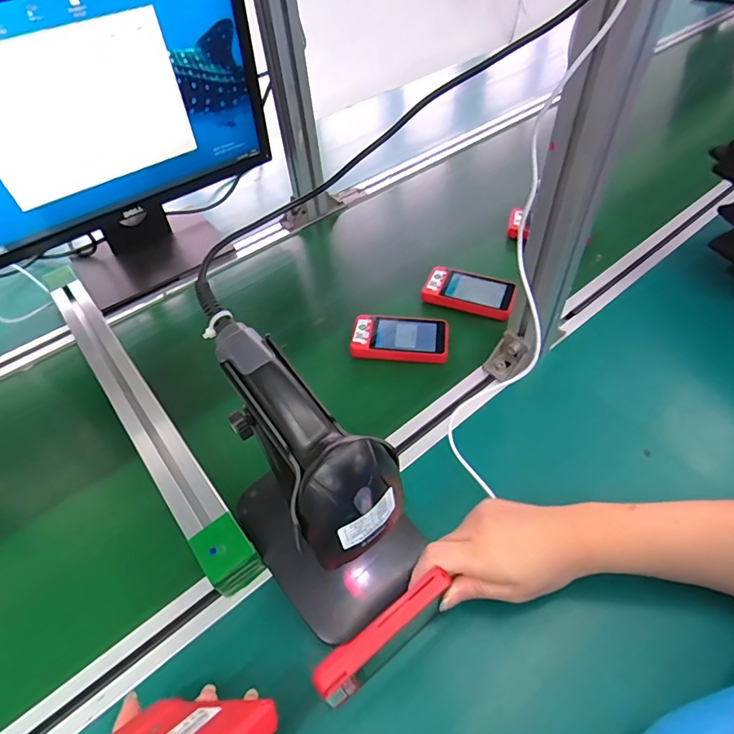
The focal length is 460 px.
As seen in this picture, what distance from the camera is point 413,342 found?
1.897 feet

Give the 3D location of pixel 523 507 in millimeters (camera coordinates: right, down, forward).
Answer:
(130, 117, 380)

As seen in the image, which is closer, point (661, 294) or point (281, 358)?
point (281, 358)

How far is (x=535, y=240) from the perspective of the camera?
0.452 metres

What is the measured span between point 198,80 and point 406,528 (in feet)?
2.004

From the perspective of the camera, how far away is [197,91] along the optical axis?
609 mm

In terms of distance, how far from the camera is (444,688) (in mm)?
388

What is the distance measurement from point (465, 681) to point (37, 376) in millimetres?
737

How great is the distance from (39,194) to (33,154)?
4.9cm

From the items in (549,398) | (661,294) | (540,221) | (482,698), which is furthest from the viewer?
(549,398)

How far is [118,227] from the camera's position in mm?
691

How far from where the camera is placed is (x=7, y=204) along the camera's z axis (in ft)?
1.836

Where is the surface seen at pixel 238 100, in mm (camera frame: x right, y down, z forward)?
(-182, -379, 649)

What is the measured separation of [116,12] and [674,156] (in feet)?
2.502

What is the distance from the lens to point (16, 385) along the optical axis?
2.340ft

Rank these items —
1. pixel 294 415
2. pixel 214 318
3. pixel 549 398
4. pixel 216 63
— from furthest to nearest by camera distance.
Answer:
pixel 549 398 → pixel 216 63 → pixel 214 318 → pixel 294 415

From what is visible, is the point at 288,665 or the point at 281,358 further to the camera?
the point at 288,665

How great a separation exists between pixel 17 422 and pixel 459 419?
73.2cm

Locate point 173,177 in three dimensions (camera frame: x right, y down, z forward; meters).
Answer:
(-0.288, -0.283, 0.682)

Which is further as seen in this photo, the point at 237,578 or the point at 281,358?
the point at 237,578

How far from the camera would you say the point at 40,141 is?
1.796 feet

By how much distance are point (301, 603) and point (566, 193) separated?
417mm

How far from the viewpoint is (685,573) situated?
0.348m
